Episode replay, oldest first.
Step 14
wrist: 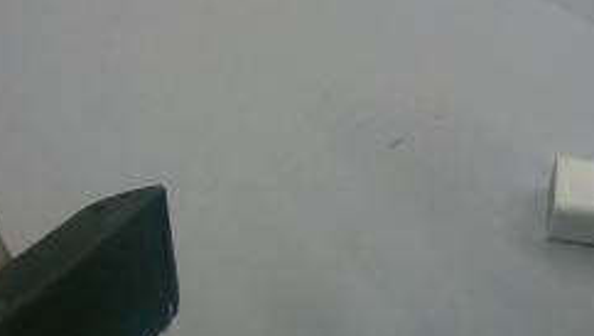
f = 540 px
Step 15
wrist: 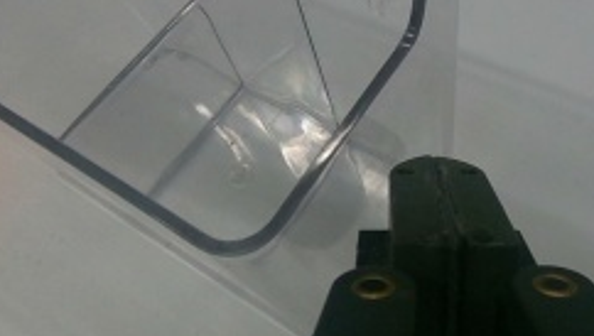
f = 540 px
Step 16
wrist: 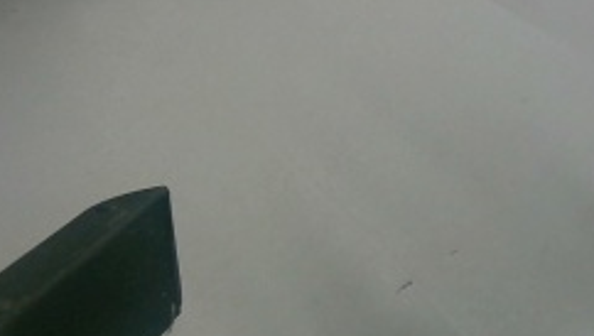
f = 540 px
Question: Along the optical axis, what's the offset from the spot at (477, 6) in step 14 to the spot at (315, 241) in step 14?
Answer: -4 cm.

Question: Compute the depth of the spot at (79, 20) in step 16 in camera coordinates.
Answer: 27 cm.

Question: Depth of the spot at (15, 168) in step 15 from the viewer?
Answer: 20 cm.

